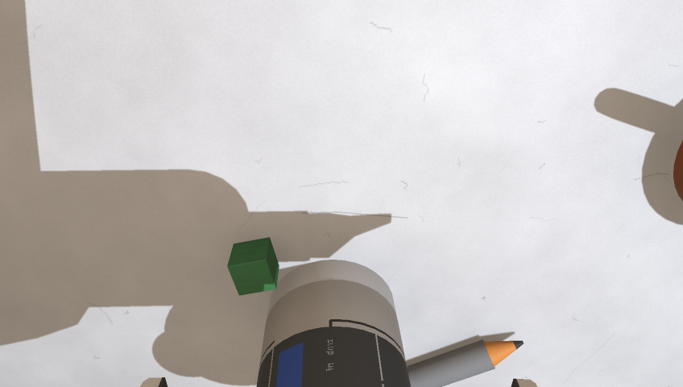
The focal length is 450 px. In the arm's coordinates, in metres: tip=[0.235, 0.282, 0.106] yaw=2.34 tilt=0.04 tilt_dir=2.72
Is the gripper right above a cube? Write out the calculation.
Cube: at (254, 266)
Spot straight below the gripper: (332, 210)
Offset right in the picture ≈ -0.035 m
Offset up in the picture ≈ -0.018 m
Picture right, in the arm's axes = (cos(yaw), sin(yaw)) = (cos(2.34), sin(2.34)) = (-0.696, 0.718)
Picture up, in the arm's axes = (-sin(yaw), cos(yaw)) = (-0.718, -0.696)
Move = offset right × picture right + offset up × picture up = -0.035 × (-0.696, 0.718) + (-0.018) × (-0.718, -0.696) = (0.037, -0.013) m
Target = tip + move = (0.235, 0.282) + (0.037, -0.013) = (0.272, 0.269) m
Length of the move = √(0.037² + (-0.013)²) = 0.039 m
Lined up (within 0.02 m)? 0.039 ≥ 0.02, so no
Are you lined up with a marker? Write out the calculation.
Marker: at (460, 363)
Spot straight below the gripper: (332, 210)
Offset right in the picture ≈ 0.069 m
Offset up in the picture ≈ -0.090 m
Picture right, in the arm's axes = (cos(yaw), sin(yaw)) = (cos(2.34), sin(2.34)) = (-0.696, 0.718)
Picture up, in the arm's axes = (-sin(yaw), cos(yaw)) = (-0.718, -0.696)
Move = offset right × picture right + offset up × picture up = 0.069 × (-0.696, 0.718) + (-0.090) × (-0.718, -0.696) = (0.017, 0.112) m
Target = tip + move = (0.235, 0.282) + (0.017, 0.112) = (0.252, 0.394) m
Length of the move = √(0.017² + 0.112²) = 0.113 m
Lined up (within 0.02 m)? 0.113 ≥ 0.02, so no
